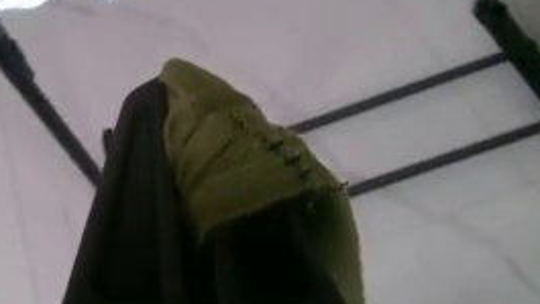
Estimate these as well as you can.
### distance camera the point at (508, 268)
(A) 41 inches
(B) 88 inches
(A) 41 inches

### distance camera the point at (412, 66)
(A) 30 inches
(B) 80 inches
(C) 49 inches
(C) 49 inches

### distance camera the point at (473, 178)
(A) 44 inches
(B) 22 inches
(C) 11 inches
(A) 44 inches

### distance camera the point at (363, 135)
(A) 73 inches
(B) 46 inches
(B) 46 inches

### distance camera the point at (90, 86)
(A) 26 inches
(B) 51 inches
(B) 51 inches

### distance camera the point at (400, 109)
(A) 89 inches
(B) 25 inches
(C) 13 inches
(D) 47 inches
(D) 47 inches

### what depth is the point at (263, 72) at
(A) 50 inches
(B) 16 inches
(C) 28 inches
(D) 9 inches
(A) 50 inches

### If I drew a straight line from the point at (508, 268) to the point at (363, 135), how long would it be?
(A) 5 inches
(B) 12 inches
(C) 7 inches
(B) 12 inches

